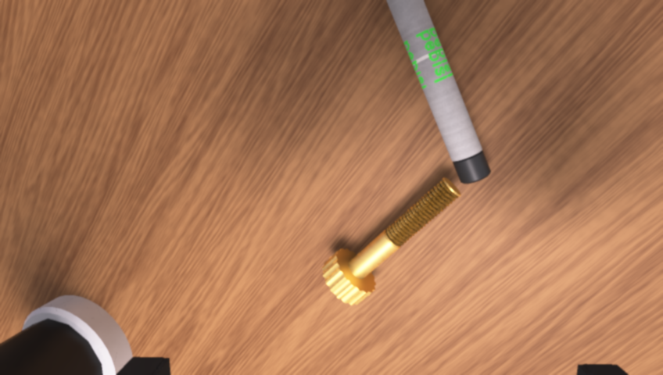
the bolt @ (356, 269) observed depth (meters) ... 0.209
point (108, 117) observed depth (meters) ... 0.255
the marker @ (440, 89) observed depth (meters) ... 0.179
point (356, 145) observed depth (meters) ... 0.212
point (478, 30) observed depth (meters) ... 0.182
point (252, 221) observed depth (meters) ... 0.244
